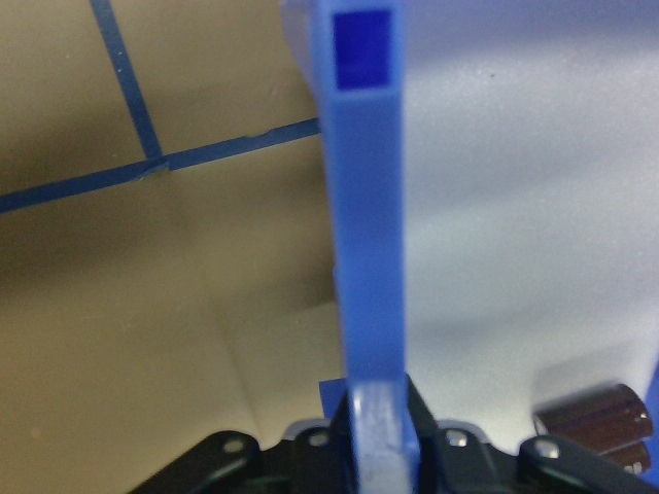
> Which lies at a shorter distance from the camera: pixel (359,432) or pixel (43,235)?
pixel (359,432)
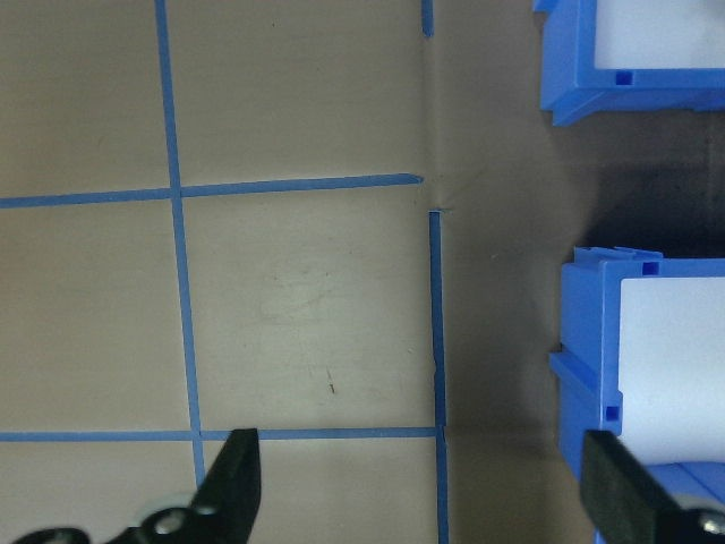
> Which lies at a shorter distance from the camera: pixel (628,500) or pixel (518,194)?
pixel (628,500)
